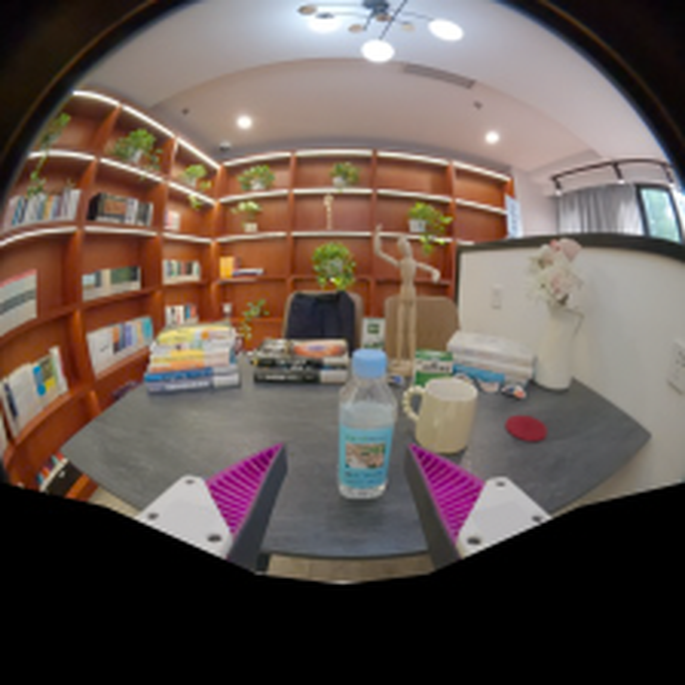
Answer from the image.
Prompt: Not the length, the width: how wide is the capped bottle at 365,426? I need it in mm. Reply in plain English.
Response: I'd say 46 mm.

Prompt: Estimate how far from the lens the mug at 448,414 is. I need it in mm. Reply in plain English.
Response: 324 mm or so.

